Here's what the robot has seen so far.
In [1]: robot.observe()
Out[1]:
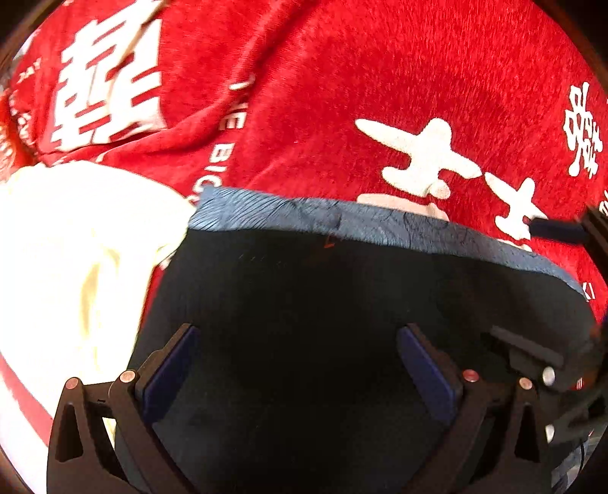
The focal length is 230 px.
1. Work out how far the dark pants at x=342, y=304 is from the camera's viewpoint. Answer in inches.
Around 6.2 inches.
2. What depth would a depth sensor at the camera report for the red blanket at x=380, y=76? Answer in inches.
Around 7.2 inches.
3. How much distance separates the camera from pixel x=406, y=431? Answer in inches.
Around 4.5 inches.
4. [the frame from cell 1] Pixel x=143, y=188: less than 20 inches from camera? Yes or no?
Yes.
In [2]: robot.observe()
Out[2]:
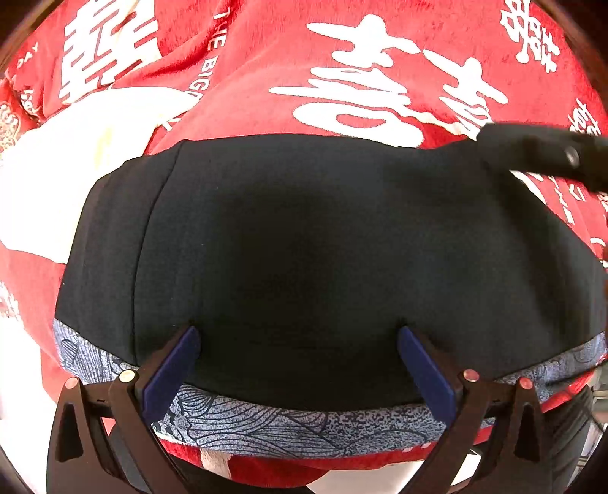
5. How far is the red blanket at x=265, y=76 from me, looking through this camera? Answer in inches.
Around 9.6 inches.
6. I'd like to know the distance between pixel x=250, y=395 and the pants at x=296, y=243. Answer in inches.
Around 3.0 inches.
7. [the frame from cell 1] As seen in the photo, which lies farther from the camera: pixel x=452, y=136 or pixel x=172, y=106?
Pixel x=172, y=106.
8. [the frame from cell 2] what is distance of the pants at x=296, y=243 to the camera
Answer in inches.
Around 4.3 inches.
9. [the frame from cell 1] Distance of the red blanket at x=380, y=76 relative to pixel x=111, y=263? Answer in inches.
Around 13.0 inches.
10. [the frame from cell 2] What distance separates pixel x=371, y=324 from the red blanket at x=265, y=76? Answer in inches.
Around 12.6 inches.
